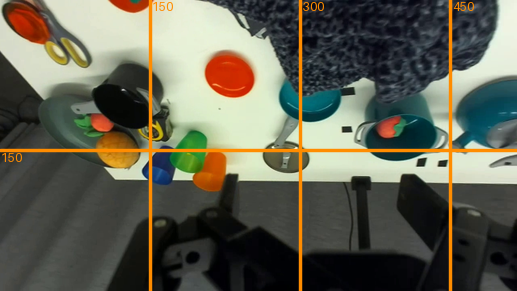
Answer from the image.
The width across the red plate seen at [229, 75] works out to 0.094 m.
